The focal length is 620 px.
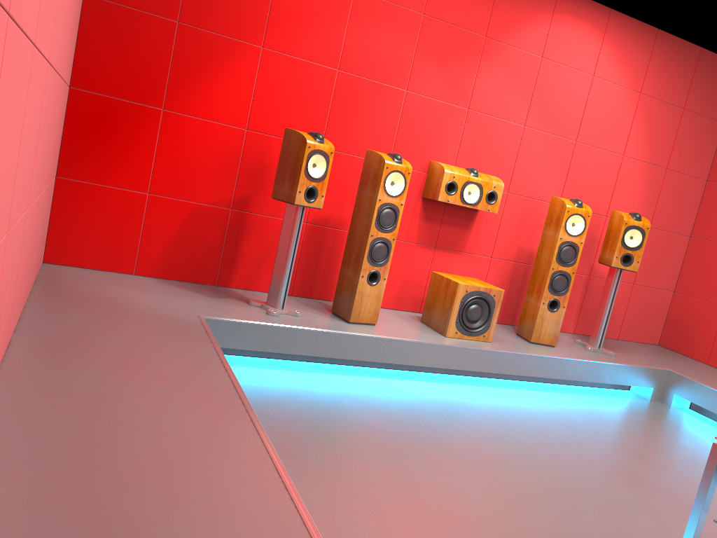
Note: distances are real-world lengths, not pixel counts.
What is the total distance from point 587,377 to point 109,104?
3.50 metres

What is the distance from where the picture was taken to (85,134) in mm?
3495

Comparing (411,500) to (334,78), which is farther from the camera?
(334,78)

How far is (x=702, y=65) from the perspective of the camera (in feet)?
16.7

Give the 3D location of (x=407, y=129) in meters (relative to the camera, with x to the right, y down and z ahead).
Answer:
(0.33, -0.95, 4.23)

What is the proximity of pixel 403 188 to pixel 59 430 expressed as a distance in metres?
2.46

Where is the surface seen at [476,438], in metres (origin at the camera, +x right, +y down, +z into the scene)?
(0.58, 0.83, 3.03)

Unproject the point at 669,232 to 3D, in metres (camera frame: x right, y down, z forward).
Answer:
(2.67, -0.31, 5.35)

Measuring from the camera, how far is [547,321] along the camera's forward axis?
4366 mm

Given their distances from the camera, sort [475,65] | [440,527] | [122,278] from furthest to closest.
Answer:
[475,65], [122,278], [440,527]

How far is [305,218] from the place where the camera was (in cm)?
409

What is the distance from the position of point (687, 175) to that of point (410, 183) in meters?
2.64

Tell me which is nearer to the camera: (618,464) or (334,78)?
(618,464)

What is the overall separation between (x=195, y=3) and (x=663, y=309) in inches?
179

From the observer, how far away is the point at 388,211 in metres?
3.69

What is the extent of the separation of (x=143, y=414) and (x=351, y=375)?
179 cm

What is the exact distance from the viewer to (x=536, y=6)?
440cm

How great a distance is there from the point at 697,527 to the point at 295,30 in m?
3.34

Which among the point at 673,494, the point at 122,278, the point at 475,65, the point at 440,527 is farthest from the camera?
the point at 475,65

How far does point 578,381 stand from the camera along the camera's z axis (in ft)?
14.8

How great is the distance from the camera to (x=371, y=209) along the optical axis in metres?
3.67

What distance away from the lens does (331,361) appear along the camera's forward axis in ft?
12.2

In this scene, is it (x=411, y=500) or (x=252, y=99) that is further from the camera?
(x=252, y=99)
